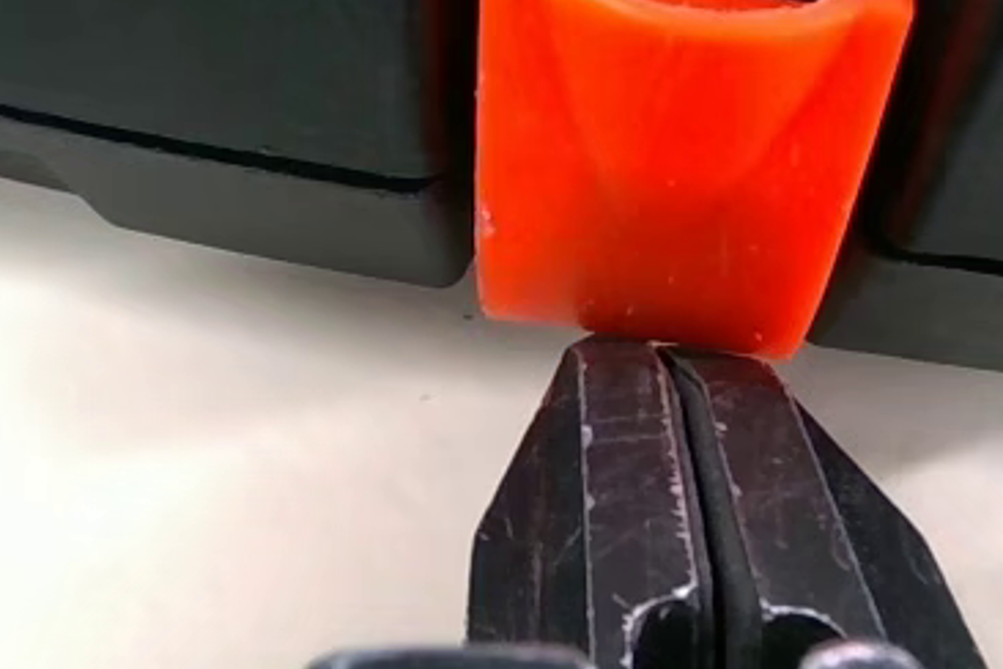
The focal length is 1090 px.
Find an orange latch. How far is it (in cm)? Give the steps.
Location: (683, 141)
Endpoints: (474, 94), (872, 152)
Size in the image = √((872 − 474)² + (152 − 94)²) = 402 px
True size ≈ 2.5 cm
Distance from the camera = focal length × true size / size in the image = 1090 × 2.5 / 402 = 6.8 cm
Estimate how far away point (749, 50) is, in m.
0.061
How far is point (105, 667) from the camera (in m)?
0.099
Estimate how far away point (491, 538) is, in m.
0.070
